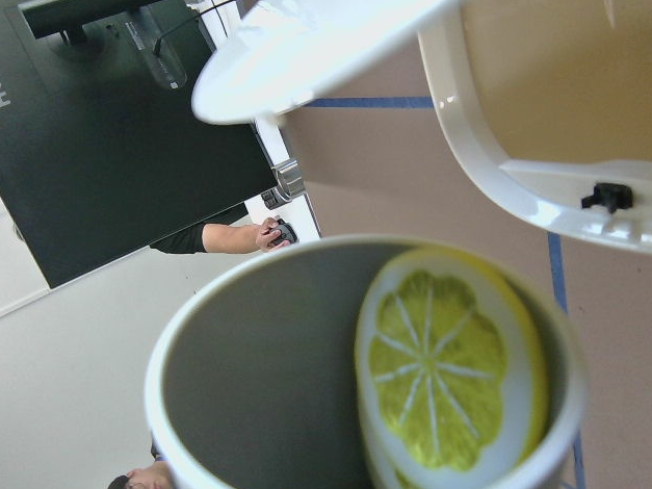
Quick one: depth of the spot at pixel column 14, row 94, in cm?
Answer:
56.6 cm
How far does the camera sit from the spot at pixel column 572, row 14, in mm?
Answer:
221 mm
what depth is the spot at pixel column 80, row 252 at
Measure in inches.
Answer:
22.8 in
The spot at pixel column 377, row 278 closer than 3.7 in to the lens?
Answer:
no
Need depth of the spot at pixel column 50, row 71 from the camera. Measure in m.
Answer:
0.584 m
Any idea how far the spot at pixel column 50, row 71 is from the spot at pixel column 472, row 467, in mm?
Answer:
658 mm
